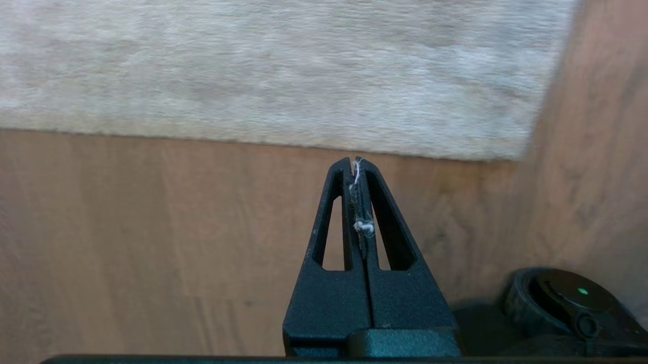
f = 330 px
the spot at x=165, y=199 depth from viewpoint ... 0.483 m.
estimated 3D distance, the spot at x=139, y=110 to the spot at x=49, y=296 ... 0.412 m.
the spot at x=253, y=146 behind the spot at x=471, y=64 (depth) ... 0.064 m.
